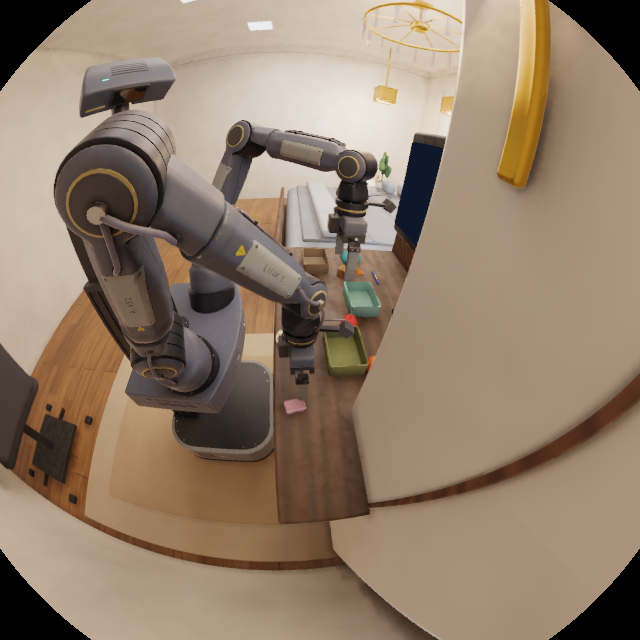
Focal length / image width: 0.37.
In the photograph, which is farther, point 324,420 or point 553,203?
point 324,420

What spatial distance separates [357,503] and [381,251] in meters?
1.008

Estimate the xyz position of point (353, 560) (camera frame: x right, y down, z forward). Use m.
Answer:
(0.093, 0.665, 0.408)

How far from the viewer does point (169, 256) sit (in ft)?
7.655

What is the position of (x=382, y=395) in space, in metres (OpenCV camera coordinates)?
(0.093, 0.112, 0.331)

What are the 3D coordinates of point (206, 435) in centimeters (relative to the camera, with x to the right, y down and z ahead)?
(-47.9, 48.7, 84.0)

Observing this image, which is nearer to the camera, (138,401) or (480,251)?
(480,251)

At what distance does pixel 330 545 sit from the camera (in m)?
0.728

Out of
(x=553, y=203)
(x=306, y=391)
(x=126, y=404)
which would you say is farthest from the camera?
(x=126, y=404)

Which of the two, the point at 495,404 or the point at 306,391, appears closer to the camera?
the point at 495,404

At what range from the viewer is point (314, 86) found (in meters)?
2.583

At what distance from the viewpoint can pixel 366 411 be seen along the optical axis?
1.315ft

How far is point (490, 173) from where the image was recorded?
0.112 meters

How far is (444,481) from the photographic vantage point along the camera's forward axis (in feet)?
0.537

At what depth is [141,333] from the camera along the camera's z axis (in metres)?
0.254

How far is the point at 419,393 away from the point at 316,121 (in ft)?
14.780

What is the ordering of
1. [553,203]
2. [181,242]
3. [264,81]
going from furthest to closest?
1. [264,81]
2. [181,242]
3. [553,203]

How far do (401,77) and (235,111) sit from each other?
2989 mm

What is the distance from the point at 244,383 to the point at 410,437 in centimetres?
94.3

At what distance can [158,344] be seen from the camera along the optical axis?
0.289 m

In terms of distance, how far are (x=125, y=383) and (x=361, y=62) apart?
17.368 feet

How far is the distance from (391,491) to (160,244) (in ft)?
11.256

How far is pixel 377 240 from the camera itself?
1.685m
